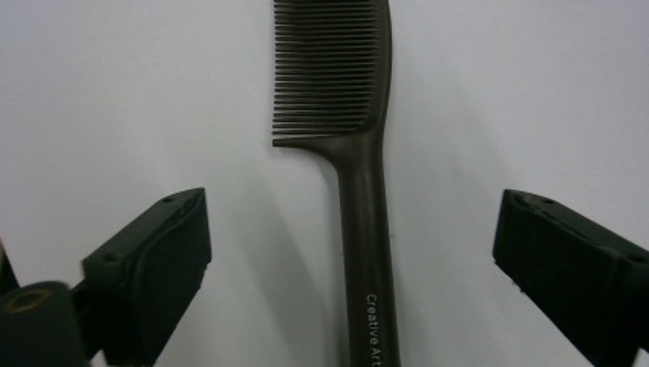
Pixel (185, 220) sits eighty millimetres from the camera.
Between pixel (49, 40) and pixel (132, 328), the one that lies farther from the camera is pixel (49, 40).
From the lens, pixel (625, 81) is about one hundred sixty-four millimetres away.
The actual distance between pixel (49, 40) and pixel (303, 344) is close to one hundred sixty-six millimetres.
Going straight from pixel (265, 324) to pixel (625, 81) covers two hundred six millimetres.
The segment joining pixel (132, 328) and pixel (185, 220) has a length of twenty-six millimetres.
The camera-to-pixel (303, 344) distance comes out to one hundred thirty-five millimetres.
